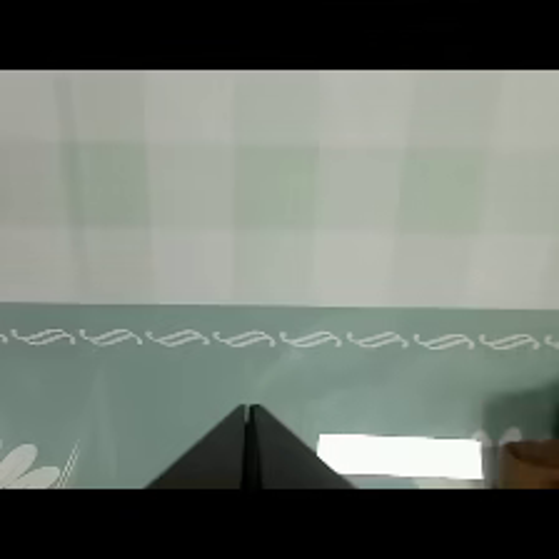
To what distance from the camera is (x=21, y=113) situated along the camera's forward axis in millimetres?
272

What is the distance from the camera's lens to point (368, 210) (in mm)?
295

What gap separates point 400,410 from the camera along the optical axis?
0.34 metres

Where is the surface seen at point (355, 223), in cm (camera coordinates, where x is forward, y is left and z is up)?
(29.8, -5.9, 4.5)

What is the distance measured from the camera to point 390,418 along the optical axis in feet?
1.11

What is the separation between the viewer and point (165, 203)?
0.29m

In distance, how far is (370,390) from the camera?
1.092ft

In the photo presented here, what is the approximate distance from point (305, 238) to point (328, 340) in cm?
6.0

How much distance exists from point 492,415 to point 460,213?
0.13m

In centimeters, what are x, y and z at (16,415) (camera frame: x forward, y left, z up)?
(33.8, 13.4, -6.2)

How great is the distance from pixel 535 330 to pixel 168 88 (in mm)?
237

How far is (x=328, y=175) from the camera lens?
0.29m

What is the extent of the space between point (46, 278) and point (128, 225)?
0.176ft

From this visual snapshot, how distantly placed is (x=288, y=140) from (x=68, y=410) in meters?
0.20

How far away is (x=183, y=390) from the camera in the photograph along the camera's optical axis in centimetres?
33.1

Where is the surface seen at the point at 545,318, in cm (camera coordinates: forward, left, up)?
(32.0, -16.8, -0.4)

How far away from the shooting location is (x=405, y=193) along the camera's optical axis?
29.2cm

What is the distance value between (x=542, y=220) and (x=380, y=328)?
0.327 feet
